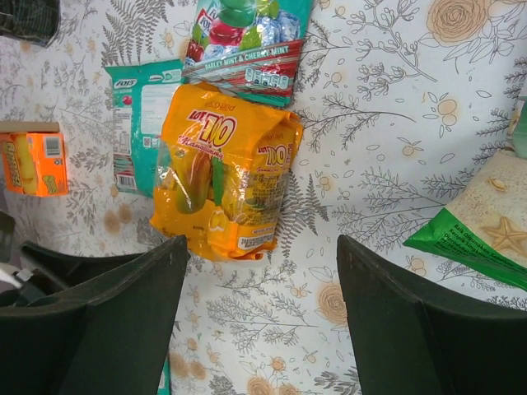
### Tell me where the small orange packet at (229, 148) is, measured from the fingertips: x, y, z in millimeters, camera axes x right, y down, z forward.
(-28, -64, 129)

